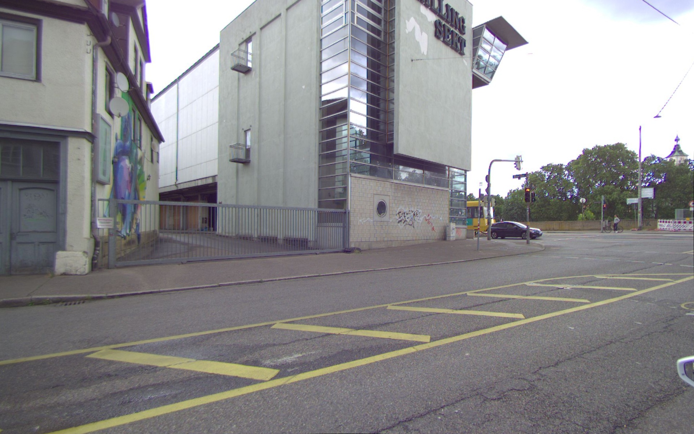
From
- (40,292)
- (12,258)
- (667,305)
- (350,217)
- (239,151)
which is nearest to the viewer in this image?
(667,305)

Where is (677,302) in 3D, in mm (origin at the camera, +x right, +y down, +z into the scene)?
(5890, 1423, 6391)

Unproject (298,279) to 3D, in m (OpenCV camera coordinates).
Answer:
(-1.32, 1.49, 9.19)

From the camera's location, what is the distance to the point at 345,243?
1720 centimetres

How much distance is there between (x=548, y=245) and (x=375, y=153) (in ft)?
34.1

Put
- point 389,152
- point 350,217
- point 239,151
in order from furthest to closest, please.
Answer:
point 239,151
point 389,152
point 350,217

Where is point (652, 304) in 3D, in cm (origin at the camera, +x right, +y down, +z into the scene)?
(524, 141, 615)

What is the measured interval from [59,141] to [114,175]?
3807 mm

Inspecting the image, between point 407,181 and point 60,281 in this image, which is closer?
point 60,281

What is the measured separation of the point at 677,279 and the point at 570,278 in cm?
243

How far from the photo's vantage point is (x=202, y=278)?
359 inches

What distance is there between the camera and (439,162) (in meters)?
21.9

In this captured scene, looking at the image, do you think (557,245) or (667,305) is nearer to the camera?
(667,305)

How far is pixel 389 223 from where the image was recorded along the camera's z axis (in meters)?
19.8

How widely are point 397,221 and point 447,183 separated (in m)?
6.07

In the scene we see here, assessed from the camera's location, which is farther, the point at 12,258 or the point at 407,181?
the point at 407,181

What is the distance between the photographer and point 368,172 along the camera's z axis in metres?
18.7

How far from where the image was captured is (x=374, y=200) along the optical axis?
749 inches

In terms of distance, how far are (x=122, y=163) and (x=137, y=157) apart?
3169 millimetres

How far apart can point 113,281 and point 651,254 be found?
1705 centimetres

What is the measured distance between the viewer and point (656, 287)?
7612 mm

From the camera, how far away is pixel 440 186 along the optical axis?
23635 mm

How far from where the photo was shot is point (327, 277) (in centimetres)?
931
